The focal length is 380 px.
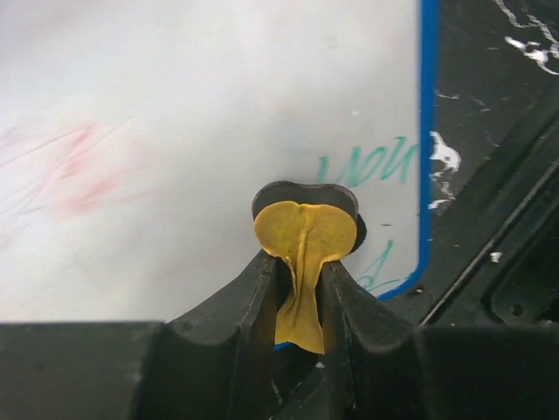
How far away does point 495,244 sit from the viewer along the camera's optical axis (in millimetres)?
210

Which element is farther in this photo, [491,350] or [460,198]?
[460,198]

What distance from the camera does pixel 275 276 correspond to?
0.402ft

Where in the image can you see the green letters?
[368, 162]

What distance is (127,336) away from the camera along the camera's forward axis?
0.035m

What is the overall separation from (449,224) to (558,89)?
0.110 metres

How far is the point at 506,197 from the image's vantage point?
21.6cm

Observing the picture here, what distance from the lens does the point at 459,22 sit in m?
0.227

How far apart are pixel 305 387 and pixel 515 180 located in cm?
17.2

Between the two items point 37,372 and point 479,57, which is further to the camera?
point 479,57

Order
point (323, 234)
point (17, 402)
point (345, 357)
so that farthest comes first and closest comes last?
1. point (323, 234)
2. point (345, 357)
3. point (17, 402)

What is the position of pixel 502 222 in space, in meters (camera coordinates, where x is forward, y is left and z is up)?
(0.214, -0.132, -0.008)

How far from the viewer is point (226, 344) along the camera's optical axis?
62 millimetres

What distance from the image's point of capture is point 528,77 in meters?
0.218

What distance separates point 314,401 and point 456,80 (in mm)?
202

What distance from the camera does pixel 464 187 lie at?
0.697 feet

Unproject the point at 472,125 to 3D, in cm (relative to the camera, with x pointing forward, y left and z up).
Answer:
(21.7, -11.4, 5.0)

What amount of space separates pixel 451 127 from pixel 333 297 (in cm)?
16.4
